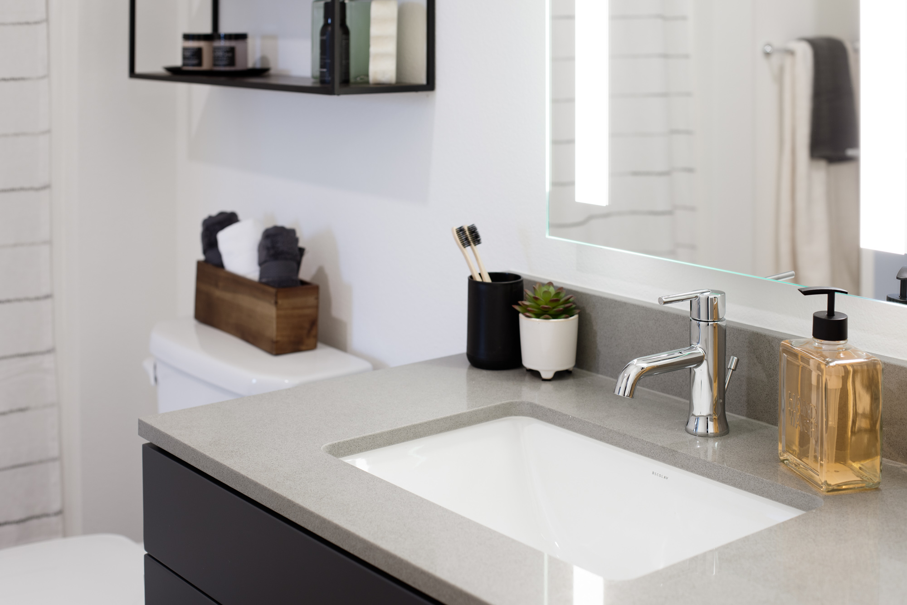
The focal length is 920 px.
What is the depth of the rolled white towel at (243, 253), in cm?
167.3
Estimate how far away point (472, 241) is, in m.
1.292
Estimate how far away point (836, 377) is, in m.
0.875
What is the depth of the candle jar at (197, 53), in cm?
174.8
